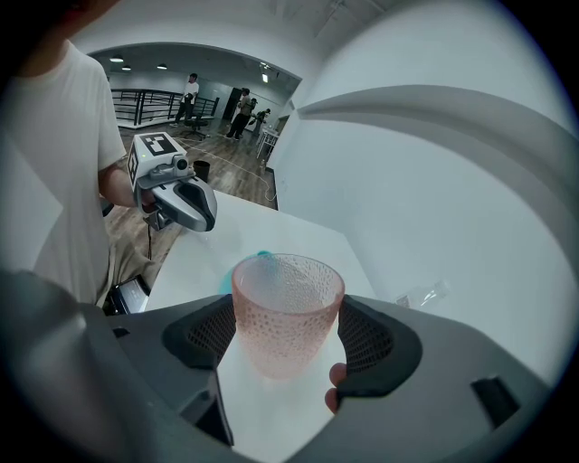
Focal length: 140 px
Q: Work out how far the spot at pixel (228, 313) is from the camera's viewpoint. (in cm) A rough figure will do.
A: ~7 cm
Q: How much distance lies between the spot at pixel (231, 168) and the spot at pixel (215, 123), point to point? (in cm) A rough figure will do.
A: ~416 cm
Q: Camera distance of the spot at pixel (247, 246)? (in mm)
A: ~323 mm
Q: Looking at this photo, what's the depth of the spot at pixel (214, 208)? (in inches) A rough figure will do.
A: ~8 in
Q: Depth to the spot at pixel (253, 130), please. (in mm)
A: ~3929 mm
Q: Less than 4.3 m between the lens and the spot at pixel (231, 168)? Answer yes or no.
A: yes
